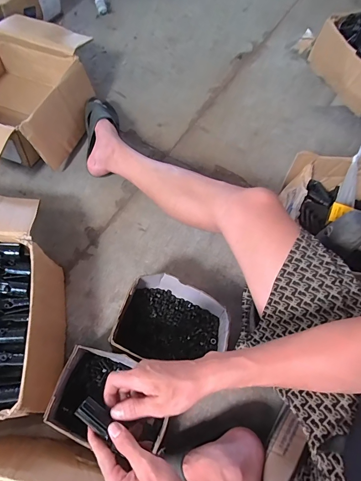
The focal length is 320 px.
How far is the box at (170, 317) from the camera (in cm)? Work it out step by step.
Edge pixels: (111, 332), (229, 332)
Actual size ≈ 23.7 cm
Size in the image = 229 - 111 = 118 px
Depth = focal length × actual size / size in the image = 320 × 23.7 / 118 = 64.3 cm
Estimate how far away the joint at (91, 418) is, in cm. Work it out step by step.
Edge pixels: (76, 410), (109, 439)
Actual size ≈ 5.7 cm
Size in the image = √((109 - 76)² + (439 - 410)²) = 44 px
Depth = focal length × actual size / size in the image = 320 × 5.7 / 44 = 41.5 cm
